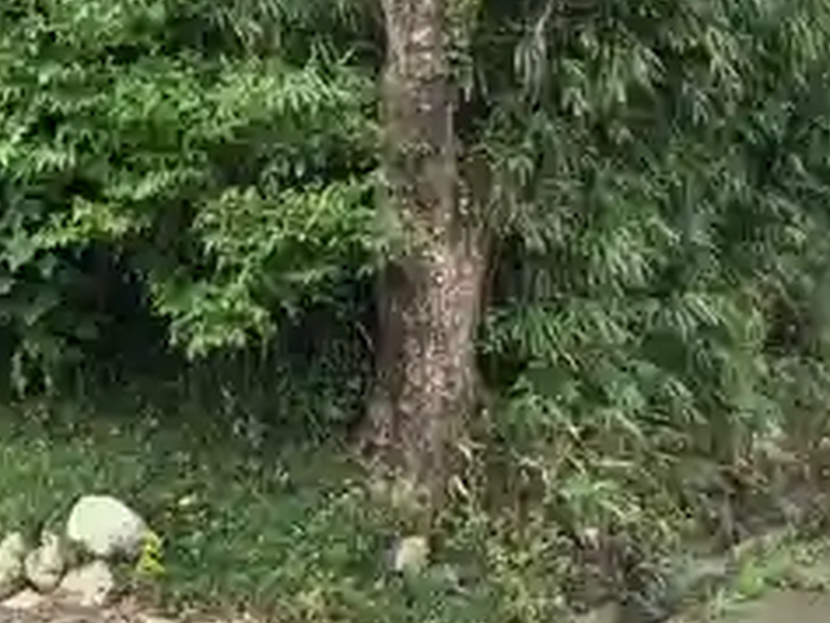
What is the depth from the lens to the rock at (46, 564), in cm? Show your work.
Edges: (62, 536), (30, 583)
Actual size across the view ≈ 21.8 cm
Apparent size = √((62 − 30)² + (583 − 536)²) = 57 px
Focal length ≈ 1430 px
Distance from the camera = focal length × actual size / apparent size = 1430 × 21.8 / 57 = 546.9 cm
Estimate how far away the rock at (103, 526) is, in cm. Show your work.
Edges: (64, 532), (151, 532)
Actual size across the view ≈ 33.5 cm
Apparent size = 151 − 64 = 87 px
Distance from the camera = focal length × actual size / apparent size = 1430 × 33.5 / 87 = 550.6 cm
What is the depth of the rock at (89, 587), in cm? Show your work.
Edges: (57, 586), (115, 585)
Actual size across the view ≈ 22.3 cm
Apparent size = √((115 − 57)² + (586 − 585)²) = 58 px
Distance from the camera = focal length × actual size / apparent size = 1430 × 22.3 / 58 = 549.8 cm
